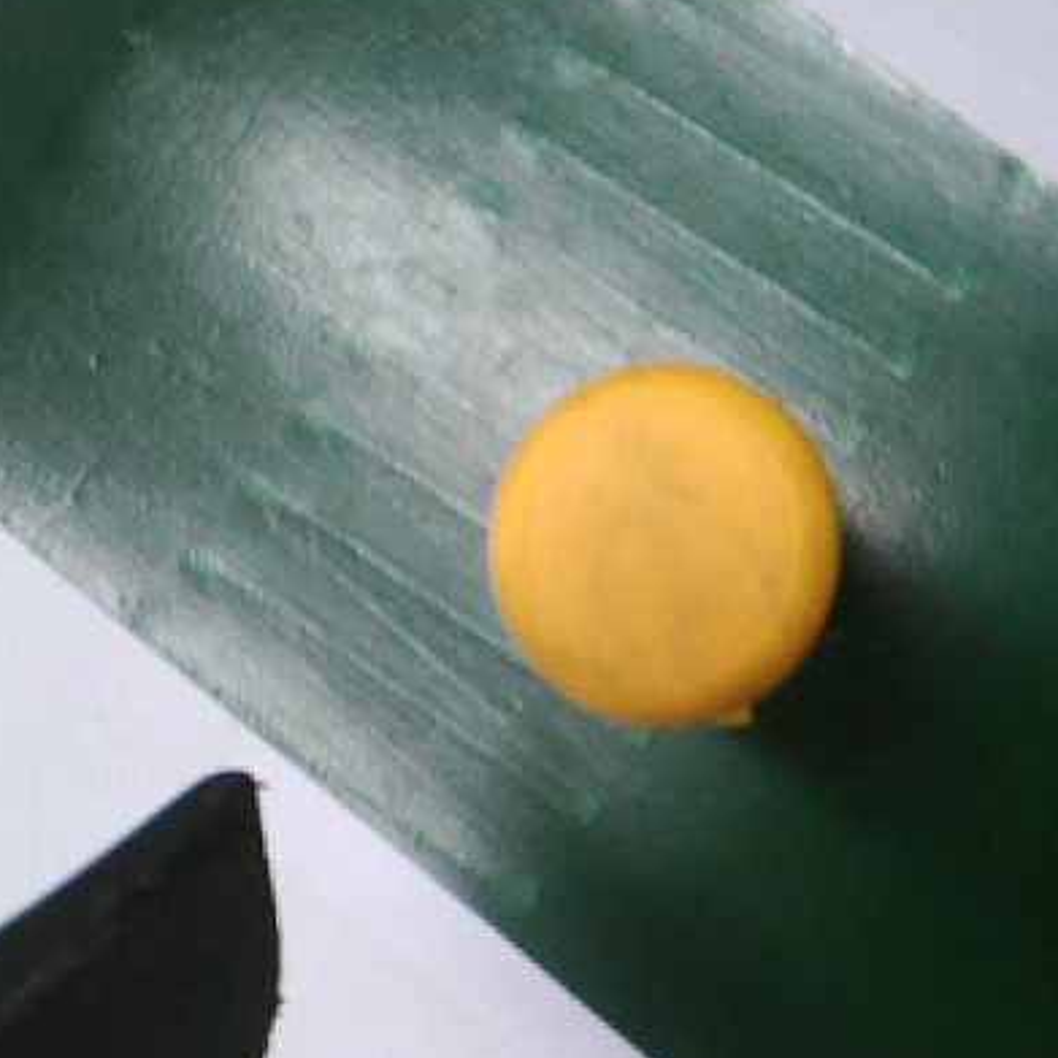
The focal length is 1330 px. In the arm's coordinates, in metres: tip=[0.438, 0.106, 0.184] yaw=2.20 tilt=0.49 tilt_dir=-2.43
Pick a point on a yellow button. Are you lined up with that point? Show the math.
Yellow button: pixel (667, 539)
Going straight down, the gripper lands at: (767, 774)
Offset right in the image ≈ -0.008 m
Offset up in the image ≈ 0.030 m
Image right, in the arm's axes = (cos(yaw), sin(yaw)) = (cos(2.20), sin(2.20)) = (-0.589, 0.808)
Image up, in the arm's axes = (-sin(yaw), cos(yaw)) = (-0.808, -0.589)
Move = offset right × image right + offset up × image up = -0.008 × (-0.589, 0.808) + 0.030 × (-0.808, -0.589) = (-0.020, -0.024) m
Target = tip + move = (0.438, 0.106) + (-0.020, -0.024) = (0.418, 0.082) m
Length of the move = √((-0.020)² + (-0.024)²) = 0.031 m
Lined up (within 0.02 m)? 0.031 ≥ 0.02, so no
